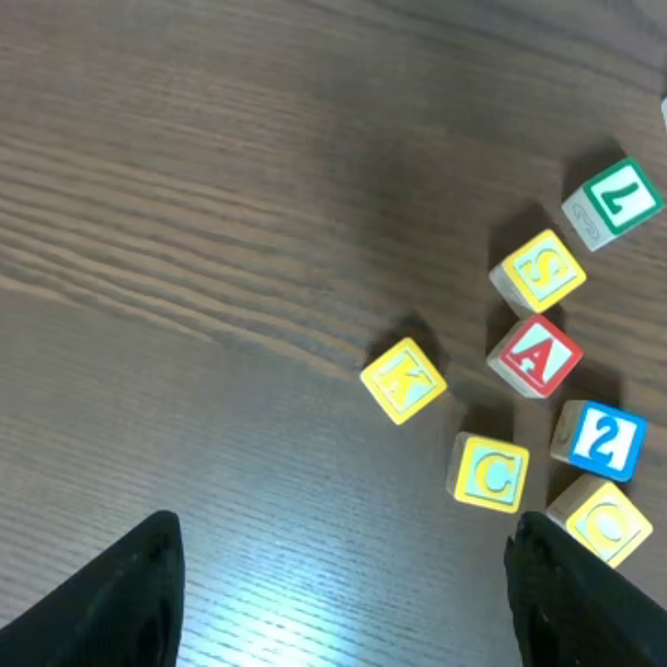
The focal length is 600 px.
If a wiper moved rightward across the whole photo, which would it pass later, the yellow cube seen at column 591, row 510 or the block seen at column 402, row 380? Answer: The yellow cube.
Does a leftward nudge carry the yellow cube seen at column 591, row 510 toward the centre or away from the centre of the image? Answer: Toward the centre.
